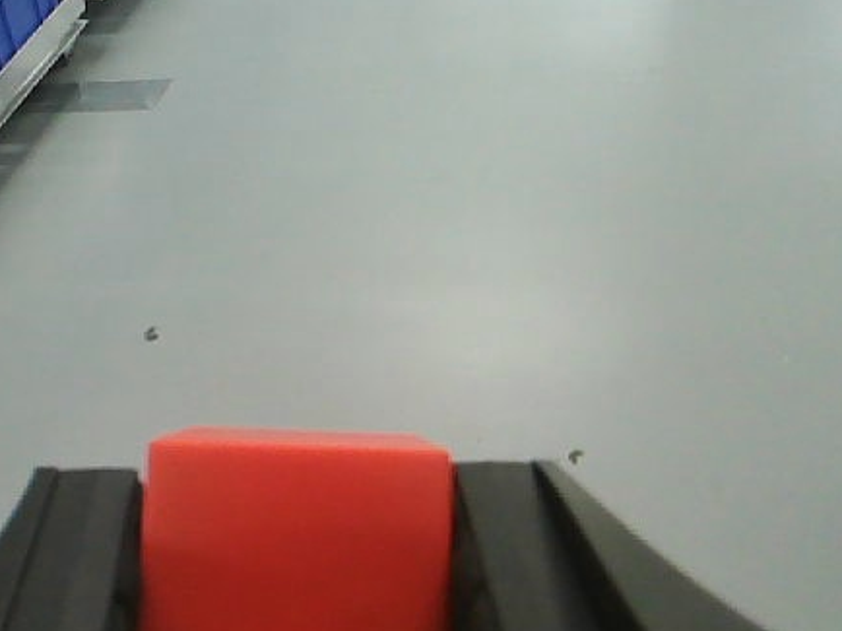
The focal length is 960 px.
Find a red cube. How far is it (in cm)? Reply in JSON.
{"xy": [295, 593], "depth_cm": 10.8}
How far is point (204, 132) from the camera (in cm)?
212.0
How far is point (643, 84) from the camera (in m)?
1.84
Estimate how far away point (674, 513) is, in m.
1.18
